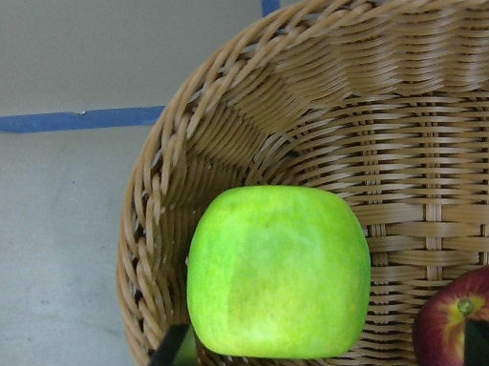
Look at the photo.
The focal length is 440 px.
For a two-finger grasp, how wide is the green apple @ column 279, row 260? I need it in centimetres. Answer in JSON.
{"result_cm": 7.9}
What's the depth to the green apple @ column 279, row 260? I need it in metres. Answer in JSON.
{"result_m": 0.177}
